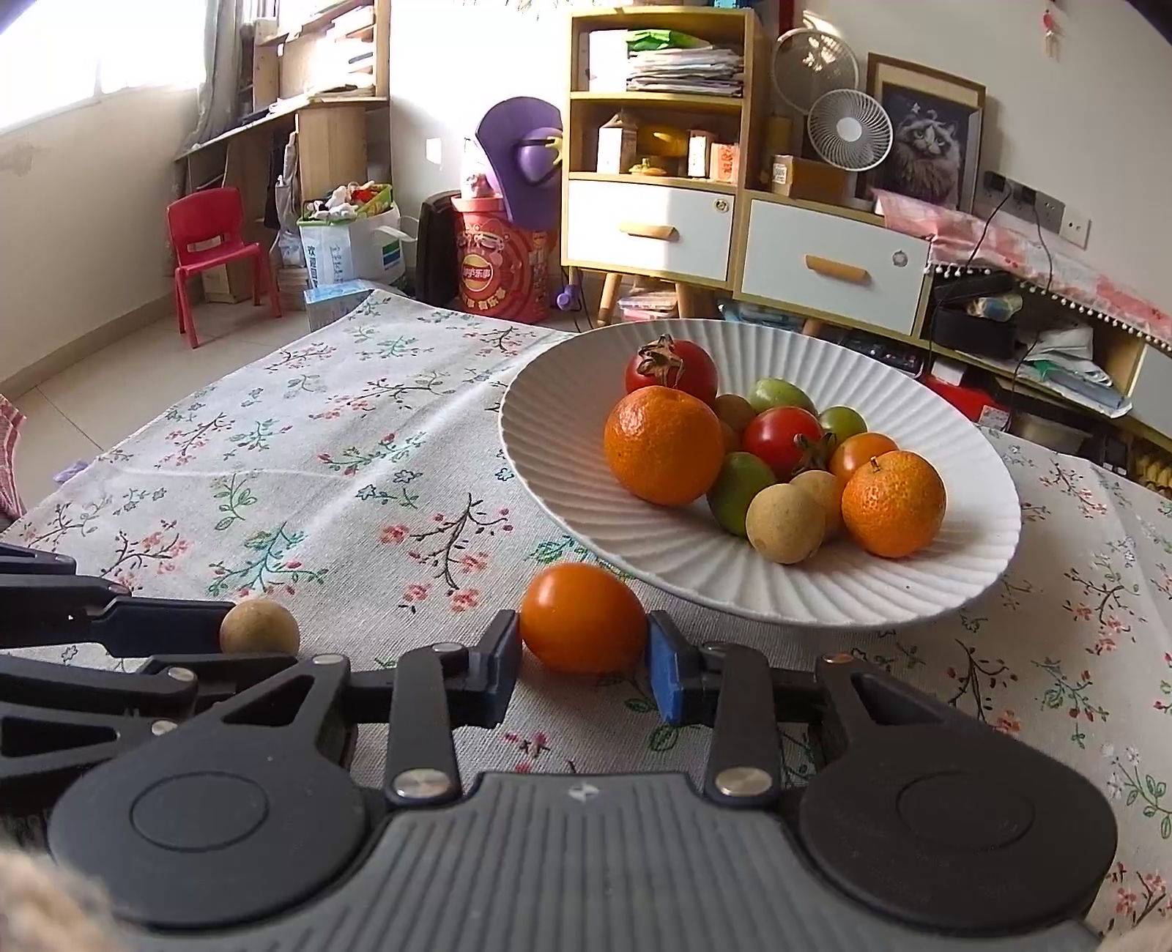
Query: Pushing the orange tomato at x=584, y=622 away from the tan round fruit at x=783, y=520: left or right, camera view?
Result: Left.
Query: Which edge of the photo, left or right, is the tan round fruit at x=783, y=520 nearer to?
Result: Right.
